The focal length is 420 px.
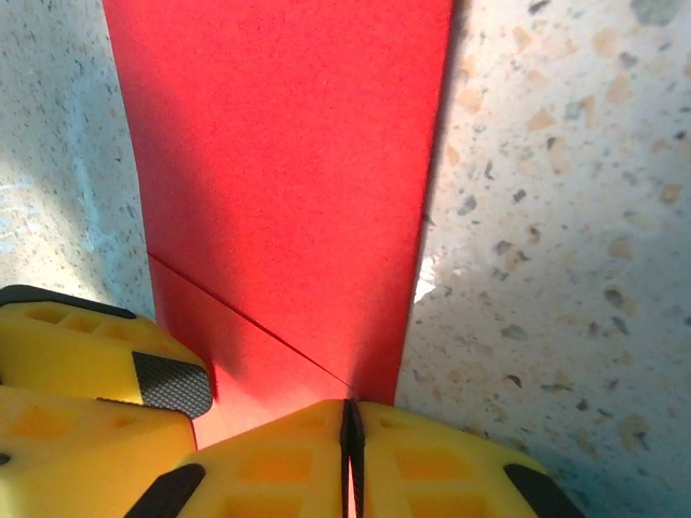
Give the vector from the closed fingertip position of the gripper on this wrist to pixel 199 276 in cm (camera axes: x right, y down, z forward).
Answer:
(-4.3, -3.1, 2.6)

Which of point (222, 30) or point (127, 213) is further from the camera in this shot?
point (127, 213)

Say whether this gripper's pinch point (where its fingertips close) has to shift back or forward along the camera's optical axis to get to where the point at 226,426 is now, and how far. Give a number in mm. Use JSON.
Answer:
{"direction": "forward", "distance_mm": 43}

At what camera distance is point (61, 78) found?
140mm

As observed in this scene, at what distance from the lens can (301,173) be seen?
82 millimetres

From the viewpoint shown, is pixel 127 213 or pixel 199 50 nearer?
pixel 199 50

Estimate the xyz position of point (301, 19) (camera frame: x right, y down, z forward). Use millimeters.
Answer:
(-8, -42, 72)

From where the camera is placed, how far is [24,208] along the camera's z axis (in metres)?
0.212

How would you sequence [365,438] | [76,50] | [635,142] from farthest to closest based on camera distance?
1. [76,50]
2. [365,438]
3. [635,142]

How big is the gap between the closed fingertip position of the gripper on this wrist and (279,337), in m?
0.026

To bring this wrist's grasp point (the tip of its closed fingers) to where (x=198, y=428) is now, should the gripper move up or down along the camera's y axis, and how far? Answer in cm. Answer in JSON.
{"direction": "down", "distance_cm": 2.5}

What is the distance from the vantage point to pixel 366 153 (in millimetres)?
72

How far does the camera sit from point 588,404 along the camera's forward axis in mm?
60

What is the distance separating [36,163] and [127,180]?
0.281ft

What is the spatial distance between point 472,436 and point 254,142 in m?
0.070

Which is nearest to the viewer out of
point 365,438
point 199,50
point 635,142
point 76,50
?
point 635,142

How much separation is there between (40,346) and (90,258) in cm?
6.5

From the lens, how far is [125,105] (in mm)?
118

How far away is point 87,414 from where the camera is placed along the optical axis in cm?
9.1

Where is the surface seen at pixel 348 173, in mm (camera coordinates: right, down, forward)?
(0, -16, 75)

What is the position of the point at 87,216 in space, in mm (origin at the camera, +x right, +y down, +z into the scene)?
(-99, -18, 160)

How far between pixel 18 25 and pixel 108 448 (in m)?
0.155

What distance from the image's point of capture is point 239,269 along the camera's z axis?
0.346ft

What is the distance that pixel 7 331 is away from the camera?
0.114 metres

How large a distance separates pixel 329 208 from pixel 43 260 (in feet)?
0.676

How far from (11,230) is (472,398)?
0.915 feet

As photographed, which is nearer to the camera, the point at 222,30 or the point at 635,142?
the point at 635,142
